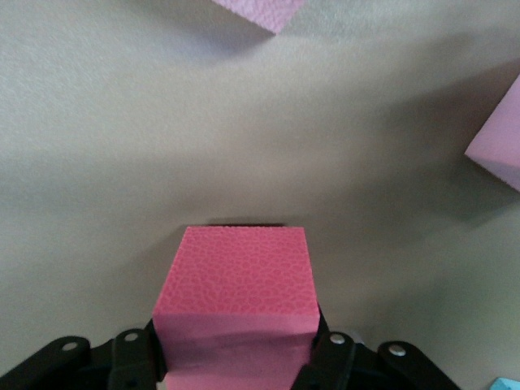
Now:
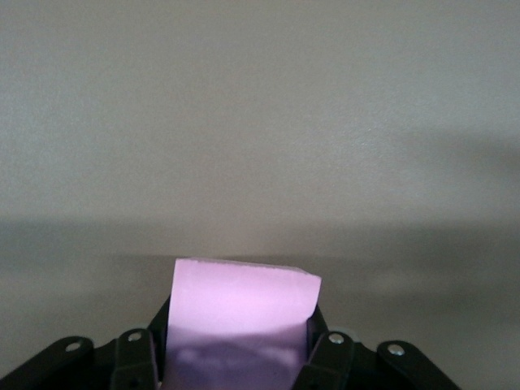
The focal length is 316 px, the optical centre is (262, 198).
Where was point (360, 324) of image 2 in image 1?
[379, 147]
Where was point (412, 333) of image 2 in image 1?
[445, 146]
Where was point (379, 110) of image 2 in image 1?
out of view
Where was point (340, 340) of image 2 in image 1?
on the gripper
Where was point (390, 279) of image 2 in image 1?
[412, 80]
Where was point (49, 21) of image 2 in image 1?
out of view
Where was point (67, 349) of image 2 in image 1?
on the gripper
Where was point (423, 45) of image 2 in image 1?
out of view
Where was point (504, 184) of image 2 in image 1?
out of view
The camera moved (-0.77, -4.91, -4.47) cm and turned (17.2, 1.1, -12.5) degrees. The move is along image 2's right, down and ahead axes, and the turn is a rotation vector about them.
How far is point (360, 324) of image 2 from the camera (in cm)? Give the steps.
Same point in image 1: (379, 147)
Lens distortion: small
With the camera's turn undone = (379, 147) rotated by (-17.2, -1.1, 12.5) degrees = (371, 268)
Shift in y = 268 - 324 = -56 px
Pixels from centre = 268 - 198 = 70 px
Depth = (focal length × move down - pixels from centre × move ahead) / shift = (316 × (-4.91) - 70 × (-4.47)) / (-56) = (-1551.56 - (-312.9)) / (-56) = -1238.66 / (-56) = 22.1 cm
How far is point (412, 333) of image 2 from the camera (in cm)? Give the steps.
Same point in image 1: (445, 146)
Lens distortion: small
With the camera's turn undone = (445, 146) rotated by (-17.2, -1.1, 12.5) degrees = (436, 281)
Shift in y = 281 - 333 = -52 px
Pixels from centre = 281 - 198 = 83 px
Depth = (focal length × move down - pixels from centre × move ahead) / shift = (316 × (-4.91) - 83 × (-4.47)) / (-52) = (-1551.56 - (-371.01)) / (-52) = -1180.55 / (-52) = 22.7 cm
